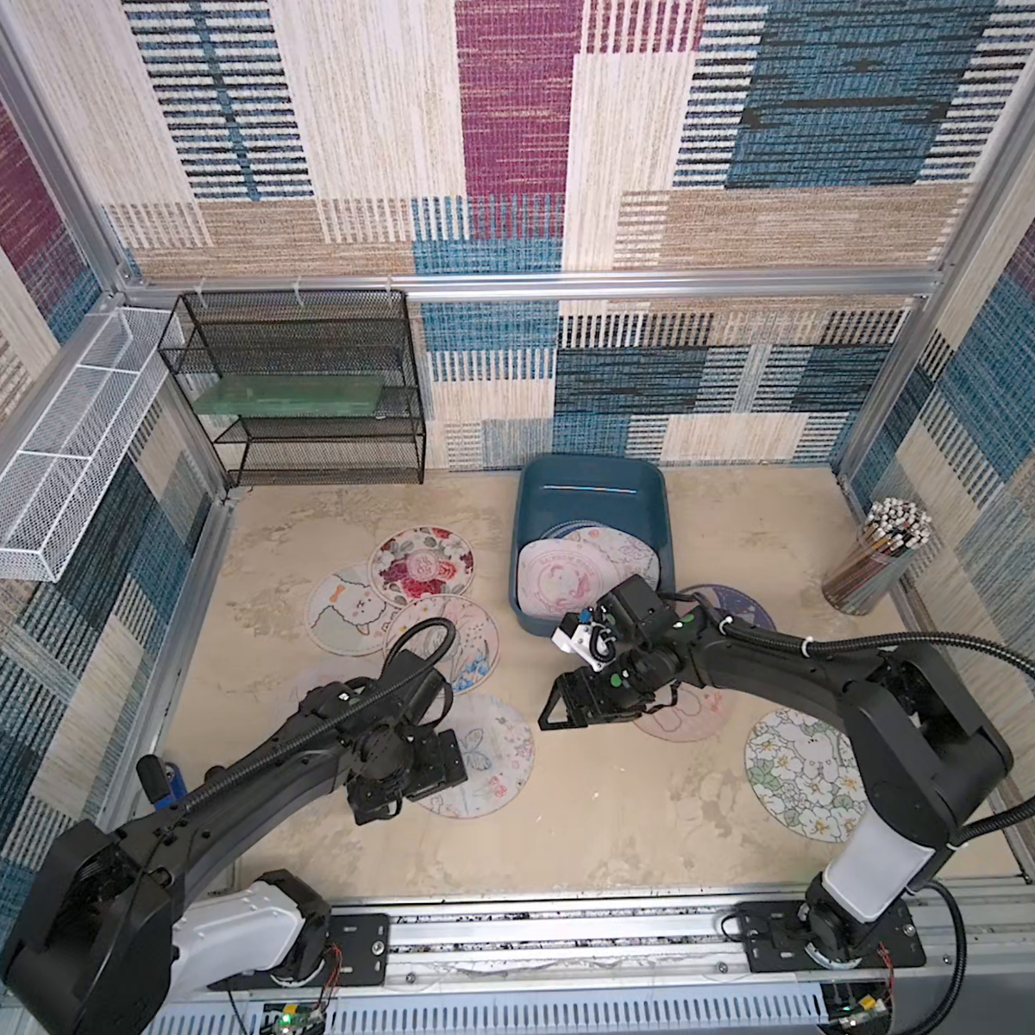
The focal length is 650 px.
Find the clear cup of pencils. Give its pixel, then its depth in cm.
(893, 525), 90.3 cm
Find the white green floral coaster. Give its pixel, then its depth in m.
(777, 756), 0.891 m
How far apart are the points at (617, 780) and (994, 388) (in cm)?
73.5
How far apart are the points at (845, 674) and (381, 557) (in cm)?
76.6
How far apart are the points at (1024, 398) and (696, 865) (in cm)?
72.4
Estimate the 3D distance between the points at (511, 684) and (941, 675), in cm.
56.9
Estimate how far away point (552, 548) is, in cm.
112.2
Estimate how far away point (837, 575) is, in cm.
102.8
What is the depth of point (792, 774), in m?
0.87
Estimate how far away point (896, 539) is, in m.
0.90
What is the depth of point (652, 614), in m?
0.75
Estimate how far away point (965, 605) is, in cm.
96.4
